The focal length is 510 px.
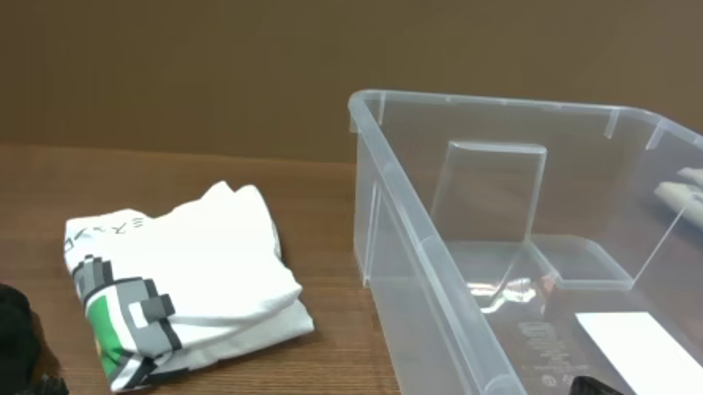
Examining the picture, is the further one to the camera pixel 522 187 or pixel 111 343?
pixel 522 187

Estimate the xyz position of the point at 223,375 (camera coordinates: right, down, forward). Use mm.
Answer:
(-81, 111, 312)

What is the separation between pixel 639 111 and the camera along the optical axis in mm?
464

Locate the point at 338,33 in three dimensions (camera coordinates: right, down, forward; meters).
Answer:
(-0.015, -0.173, 0.553)

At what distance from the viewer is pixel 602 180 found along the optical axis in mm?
492

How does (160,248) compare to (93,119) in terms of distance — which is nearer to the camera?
(160,248)

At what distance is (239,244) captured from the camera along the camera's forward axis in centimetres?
37.8

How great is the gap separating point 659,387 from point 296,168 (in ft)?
1.320

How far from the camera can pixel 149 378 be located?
292 mm

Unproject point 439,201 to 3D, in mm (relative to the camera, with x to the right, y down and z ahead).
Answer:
(79, 4, 469)

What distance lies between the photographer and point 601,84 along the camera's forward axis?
61.4 cm

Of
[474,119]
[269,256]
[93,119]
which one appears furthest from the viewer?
[93,119]

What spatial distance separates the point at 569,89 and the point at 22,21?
0.600 m

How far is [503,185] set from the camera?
1.542ft

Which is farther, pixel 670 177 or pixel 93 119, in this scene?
pixel 93 119

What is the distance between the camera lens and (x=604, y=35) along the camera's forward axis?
0.586m

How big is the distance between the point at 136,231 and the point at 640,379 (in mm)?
377

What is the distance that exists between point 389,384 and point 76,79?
464 mm

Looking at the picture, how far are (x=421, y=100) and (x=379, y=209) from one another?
0.471 ft

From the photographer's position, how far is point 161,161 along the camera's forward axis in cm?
57.4

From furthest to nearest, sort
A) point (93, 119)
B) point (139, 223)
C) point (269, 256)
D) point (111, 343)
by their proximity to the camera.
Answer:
point (93, 119) → point (139, 223) → point (269, 256) → point (111, 343)

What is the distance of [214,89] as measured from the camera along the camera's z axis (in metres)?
0.567

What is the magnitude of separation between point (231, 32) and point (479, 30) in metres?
0.265
